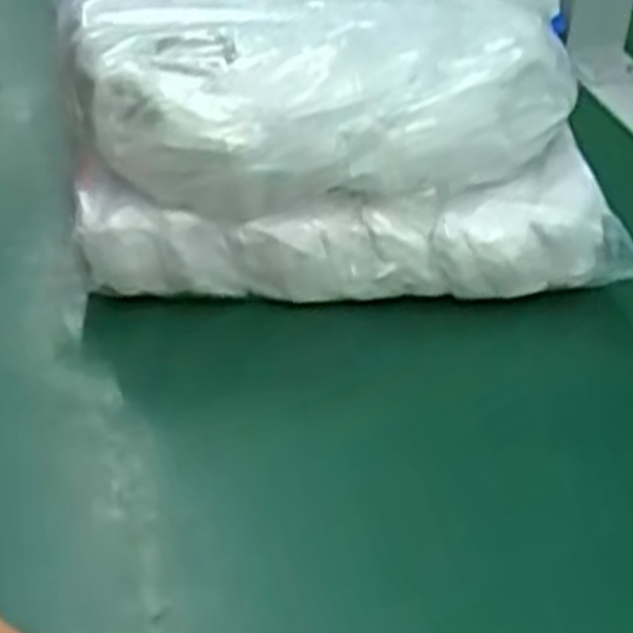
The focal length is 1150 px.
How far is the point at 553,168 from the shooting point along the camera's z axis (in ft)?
1.53

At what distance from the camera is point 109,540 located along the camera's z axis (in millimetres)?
378

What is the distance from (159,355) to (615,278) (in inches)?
7.28

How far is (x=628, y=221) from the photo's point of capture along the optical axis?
46.3 centimetres

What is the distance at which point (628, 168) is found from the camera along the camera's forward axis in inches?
18.26

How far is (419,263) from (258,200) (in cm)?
6.8

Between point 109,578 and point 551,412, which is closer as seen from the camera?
point 109,578

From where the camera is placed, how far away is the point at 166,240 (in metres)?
0.45

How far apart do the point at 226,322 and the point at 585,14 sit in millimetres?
283

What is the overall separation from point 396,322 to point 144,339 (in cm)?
10.1

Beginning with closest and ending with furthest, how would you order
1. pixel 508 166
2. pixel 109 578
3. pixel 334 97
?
pixel 109 578 < pixel 334 97 < pixel 508 166

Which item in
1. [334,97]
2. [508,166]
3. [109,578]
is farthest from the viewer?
[508,166]

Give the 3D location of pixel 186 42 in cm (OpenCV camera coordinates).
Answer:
(-5.0, -10.6, 44.8)

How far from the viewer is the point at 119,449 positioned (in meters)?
0.40

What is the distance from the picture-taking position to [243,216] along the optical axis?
1.472 feet

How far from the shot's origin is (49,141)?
0.55 meters

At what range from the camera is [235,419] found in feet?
1.42

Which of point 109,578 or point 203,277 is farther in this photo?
point 203,277

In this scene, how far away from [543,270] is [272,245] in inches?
4.28

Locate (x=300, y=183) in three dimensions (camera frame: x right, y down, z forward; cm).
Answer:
(-0.6, -5.0, 43.5)

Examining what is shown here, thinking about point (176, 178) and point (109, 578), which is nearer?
point (109, 578)

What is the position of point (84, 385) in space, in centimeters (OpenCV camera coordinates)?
(-8.7, 2.6, 43.7)

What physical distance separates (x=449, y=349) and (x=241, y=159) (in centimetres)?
11.1
